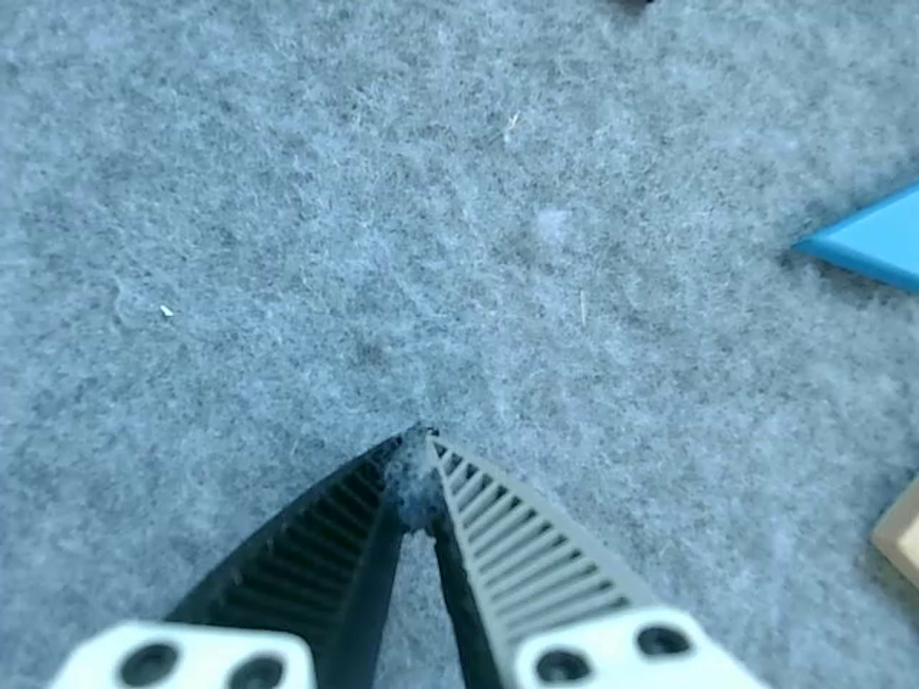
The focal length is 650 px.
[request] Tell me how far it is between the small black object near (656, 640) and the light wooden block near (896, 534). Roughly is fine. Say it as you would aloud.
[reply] Nine centimetres.
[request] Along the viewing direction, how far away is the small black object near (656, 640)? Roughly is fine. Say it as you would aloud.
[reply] Seven centimetres.
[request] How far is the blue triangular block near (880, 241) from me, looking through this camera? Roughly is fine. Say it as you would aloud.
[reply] Thirteen centimetres.
